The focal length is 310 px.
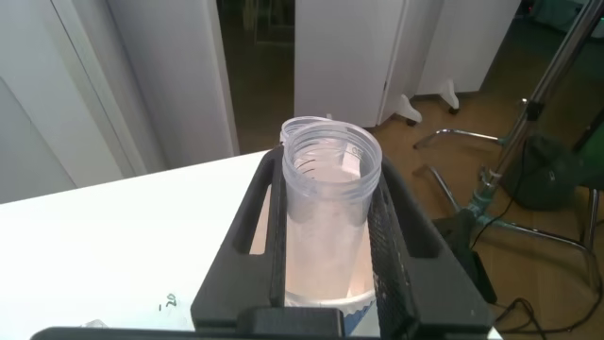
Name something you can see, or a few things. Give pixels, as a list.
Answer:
- clear test tube [329, 179]

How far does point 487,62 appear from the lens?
160.1 centimetres

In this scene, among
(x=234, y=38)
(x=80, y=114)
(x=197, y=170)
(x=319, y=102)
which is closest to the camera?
(x=197, y=170)

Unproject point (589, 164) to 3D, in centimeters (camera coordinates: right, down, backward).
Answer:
(97.4, -2.9, -102.0)

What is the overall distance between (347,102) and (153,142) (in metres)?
0.806

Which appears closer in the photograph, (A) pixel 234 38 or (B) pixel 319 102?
(B) pixel 319 102

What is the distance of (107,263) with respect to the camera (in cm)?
21.7

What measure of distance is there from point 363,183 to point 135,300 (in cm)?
18.0

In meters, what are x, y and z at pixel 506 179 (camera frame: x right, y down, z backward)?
(0.810, 0.025, -1.193)

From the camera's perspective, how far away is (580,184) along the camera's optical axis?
101.2 centimetres

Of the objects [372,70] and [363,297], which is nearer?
[363,297]

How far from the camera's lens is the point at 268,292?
0.069 meters

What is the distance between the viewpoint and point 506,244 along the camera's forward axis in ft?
3.370

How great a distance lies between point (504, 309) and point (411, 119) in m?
0.914

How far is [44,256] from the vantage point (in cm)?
21.9

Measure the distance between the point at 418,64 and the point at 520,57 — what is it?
1.257m

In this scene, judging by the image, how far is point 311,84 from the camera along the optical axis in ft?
4.206

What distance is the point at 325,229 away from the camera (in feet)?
0.369
